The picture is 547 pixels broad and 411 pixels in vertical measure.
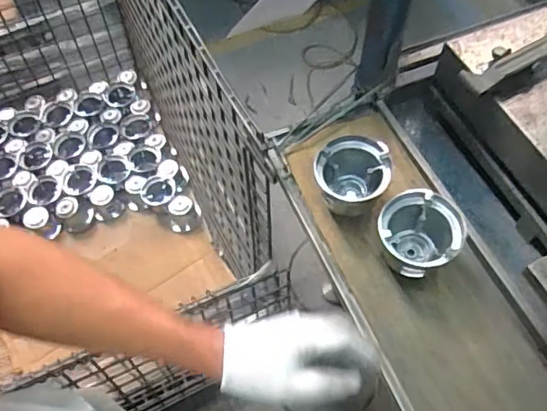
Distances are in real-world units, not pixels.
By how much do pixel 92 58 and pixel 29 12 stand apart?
0.203 m

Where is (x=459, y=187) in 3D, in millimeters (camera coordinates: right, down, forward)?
(280, -28, 788)

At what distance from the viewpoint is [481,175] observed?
78.5 centimetres

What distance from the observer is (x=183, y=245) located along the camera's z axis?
56.04 inches

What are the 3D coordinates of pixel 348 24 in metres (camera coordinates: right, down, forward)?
(0.279, -0.675, 1.948)

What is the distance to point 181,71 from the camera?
968mm

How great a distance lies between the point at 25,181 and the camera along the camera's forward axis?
1.424m

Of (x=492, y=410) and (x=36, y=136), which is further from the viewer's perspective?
(x=36, y=136)

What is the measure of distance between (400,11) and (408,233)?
0.942ft

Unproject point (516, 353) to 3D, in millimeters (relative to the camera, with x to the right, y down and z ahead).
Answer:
(273, 166, 588)

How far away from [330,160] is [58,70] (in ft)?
3.967

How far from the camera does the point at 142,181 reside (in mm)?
1434

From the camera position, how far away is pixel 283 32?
1996mm

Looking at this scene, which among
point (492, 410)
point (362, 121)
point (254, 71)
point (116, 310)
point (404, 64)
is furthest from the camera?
point (254, 71)

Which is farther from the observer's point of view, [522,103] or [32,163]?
[32,163]

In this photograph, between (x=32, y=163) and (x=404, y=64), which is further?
(x=32, y=163)

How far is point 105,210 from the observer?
4.654ft

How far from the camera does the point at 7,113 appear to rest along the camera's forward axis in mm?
1531

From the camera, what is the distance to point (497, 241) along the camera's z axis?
73.0 cm

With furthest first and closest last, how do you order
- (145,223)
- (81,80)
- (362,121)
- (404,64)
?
(81,80) > (145,223) > (404,64) > (362,121)

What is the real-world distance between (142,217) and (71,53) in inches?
21.24

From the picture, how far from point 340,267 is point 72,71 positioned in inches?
49.26

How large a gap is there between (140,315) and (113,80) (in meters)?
1.312
